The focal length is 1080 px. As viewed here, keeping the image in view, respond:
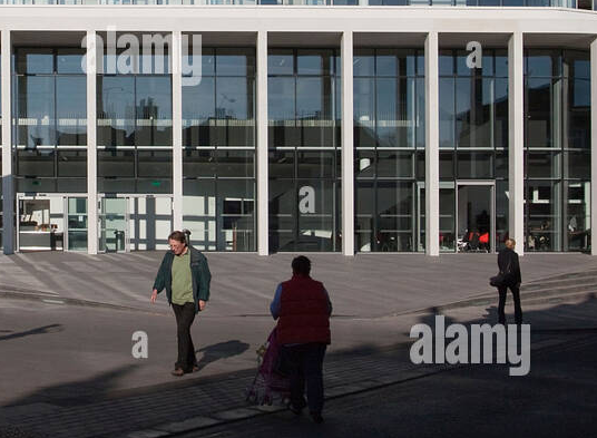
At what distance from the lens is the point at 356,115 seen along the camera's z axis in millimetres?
39191

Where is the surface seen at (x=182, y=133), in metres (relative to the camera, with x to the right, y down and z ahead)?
(-3.95, -2.91, 36.62)

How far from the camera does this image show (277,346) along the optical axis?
11868 mm

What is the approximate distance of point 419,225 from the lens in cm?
3998

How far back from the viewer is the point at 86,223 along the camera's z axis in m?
38.1

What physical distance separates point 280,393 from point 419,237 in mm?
28334

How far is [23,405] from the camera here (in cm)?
1218

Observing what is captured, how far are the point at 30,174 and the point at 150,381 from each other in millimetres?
24600

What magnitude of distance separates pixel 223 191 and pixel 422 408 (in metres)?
26.5

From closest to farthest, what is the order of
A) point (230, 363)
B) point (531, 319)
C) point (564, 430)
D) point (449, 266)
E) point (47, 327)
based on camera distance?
point (564, 430), point (230, 363), point (47, 327), point (531, 319), point (449, 266)

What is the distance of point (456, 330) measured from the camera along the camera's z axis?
2126 cm

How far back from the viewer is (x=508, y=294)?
94.3 ft

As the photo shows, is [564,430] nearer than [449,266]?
Yes

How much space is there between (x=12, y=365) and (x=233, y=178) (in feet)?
78.4

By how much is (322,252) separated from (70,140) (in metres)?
9.74

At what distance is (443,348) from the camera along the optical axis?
1864 centimetres

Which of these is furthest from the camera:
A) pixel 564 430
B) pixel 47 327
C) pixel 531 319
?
pixel 531 319

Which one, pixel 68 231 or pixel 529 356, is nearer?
pixel 529 356

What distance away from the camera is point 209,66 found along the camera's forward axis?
126 feet

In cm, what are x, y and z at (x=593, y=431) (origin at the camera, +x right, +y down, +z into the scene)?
(284, 206, 1139)

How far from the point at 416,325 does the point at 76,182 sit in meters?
19.2

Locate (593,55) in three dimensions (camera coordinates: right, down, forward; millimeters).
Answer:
(10336, -5860, 39674)

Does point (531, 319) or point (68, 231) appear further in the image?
point (68, 231)
